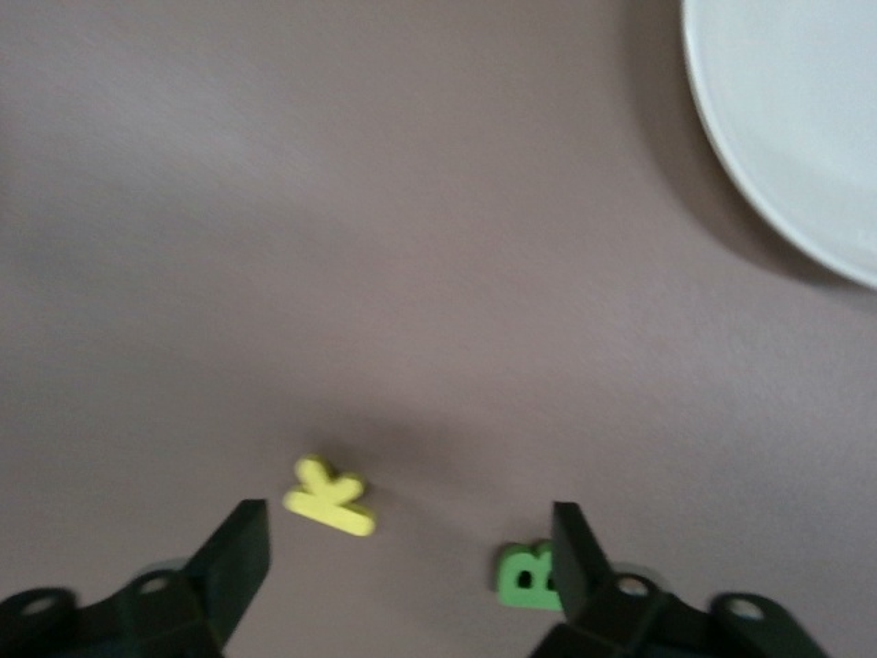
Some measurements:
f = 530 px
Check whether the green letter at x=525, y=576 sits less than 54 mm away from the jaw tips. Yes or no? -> no
